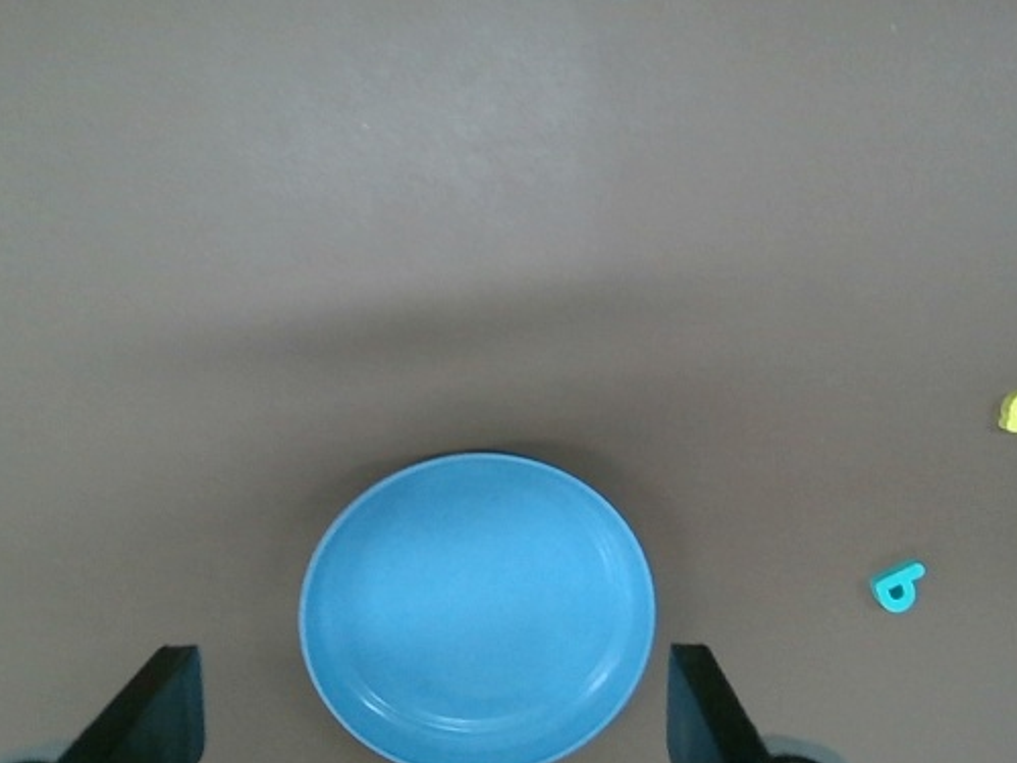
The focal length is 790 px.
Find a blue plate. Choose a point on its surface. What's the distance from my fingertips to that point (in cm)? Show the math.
Where the fingertips would meet: at (437, 663), depth ≈ 16.4 cm
Blue plate: at (477, 594), depth ≈ 45.6 cm
Ahead = object depth - fingertip depth = 45.6 - 16.4 = 29.2 cm
Right of the fingertips ≈ 0.5 cm
Down from the fingertips ≈ 7.1 cm
Straight-line distance = √(ahead² + right² + down²) = √(29.2² + 0.5² + 7.1²) = 30.1 cm
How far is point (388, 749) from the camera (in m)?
0.450
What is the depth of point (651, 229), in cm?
42.6
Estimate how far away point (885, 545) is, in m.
0.468
